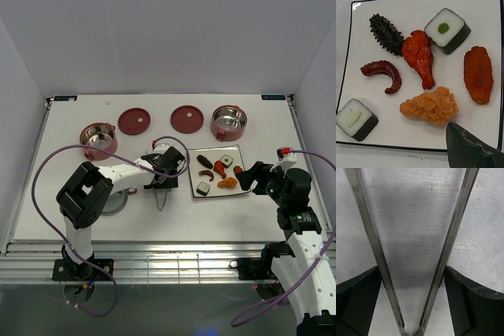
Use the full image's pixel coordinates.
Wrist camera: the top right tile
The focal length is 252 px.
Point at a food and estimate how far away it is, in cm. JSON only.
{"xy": [429, 106], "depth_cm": 26.3}
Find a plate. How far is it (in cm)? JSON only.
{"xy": [482, 13], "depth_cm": 31.3}
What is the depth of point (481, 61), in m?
0.272
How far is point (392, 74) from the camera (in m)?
0.328
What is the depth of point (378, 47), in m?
0.362
